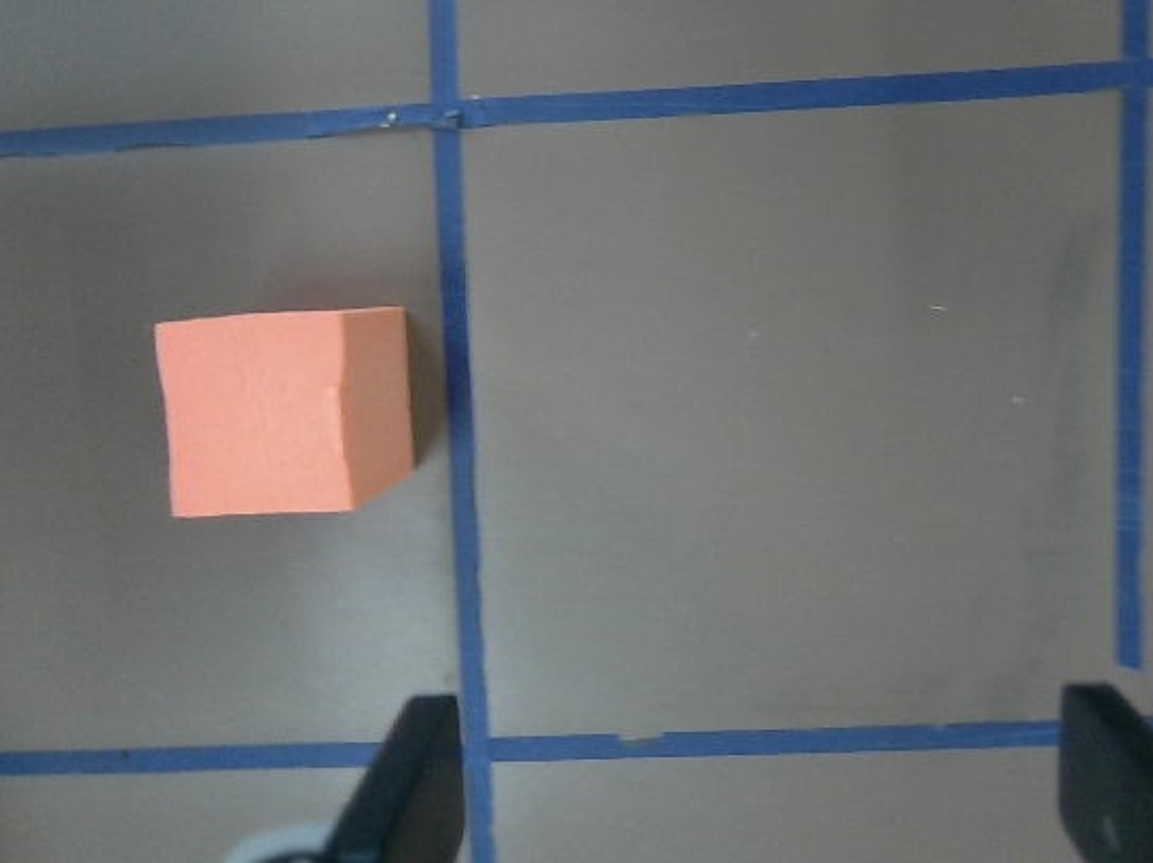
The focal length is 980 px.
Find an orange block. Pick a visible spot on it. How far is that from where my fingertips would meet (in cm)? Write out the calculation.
Where the fingertips would meet: at (754, 712), depth ≈ 16.0 cm
Orange block: at (284, 402), depth ≈ 30.3 cm
Forward = object depth - fingertip depth = 30.3 - 16.0 = 14.3 cm
Right of the fingertips ≈ -13.4 cm
Down from the fingertips ≈ -4.4 cm
Distance = √(forward² + right² + down²) = √(14.3² + (-13.4)² + (-4.4)²) = 20.1 cm
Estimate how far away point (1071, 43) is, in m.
0.34
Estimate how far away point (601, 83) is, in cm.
34.9
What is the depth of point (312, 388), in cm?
30.2
